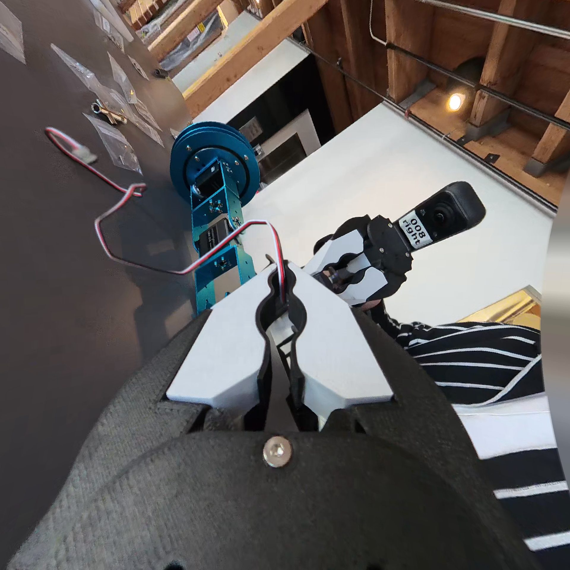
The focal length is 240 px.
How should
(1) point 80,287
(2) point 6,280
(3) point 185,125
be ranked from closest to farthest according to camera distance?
(2) point 6,280, (1) point 80,287, (3) point 185,125

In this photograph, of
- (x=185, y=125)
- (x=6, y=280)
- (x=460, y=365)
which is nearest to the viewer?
(x=6, y=280)

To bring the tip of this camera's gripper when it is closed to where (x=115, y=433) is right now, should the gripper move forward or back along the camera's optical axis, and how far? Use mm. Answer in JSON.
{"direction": "back", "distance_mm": 96}

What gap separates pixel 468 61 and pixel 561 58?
2.256ft

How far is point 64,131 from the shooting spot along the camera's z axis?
0.656 ft

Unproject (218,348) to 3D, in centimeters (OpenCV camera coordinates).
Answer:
(-2.2, 2.1, 7.9)

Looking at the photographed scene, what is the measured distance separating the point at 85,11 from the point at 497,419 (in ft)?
2.836

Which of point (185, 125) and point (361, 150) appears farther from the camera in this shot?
point (361, 150)

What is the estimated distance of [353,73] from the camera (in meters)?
3.707

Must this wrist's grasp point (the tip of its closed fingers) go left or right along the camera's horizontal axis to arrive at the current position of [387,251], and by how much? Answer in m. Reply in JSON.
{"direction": "right", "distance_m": 0.117}

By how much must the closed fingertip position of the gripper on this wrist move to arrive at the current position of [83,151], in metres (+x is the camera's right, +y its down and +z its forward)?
(-0.173, -0.100, 0.053)

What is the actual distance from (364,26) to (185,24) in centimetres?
255.0

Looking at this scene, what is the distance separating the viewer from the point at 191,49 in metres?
4.741

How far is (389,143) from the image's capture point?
2937 mm

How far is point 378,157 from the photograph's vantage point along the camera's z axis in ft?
9.591

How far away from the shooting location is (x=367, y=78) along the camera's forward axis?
3.714m

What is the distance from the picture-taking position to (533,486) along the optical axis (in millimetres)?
198

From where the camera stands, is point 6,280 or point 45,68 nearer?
point 6,280

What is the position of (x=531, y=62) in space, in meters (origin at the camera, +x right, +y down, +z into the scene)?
(2.010, -1.817, 1.950)

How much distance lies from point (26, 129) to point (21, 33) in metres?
0.138

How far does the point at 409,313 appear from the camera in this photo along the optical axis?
85.02 inches

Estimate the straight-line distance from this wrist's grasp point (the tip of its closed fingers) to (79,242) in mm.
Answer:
133

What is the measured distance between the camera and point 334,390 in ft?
0.216

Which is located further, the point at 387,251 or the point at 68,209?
the point at 387,251

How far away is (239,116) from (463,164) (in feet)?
13.439

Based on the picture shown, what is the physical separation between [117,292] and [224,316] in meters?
0.111

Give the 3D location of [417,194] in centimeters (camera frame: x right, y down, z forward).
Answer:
(140.5, -95.7, 254.1)
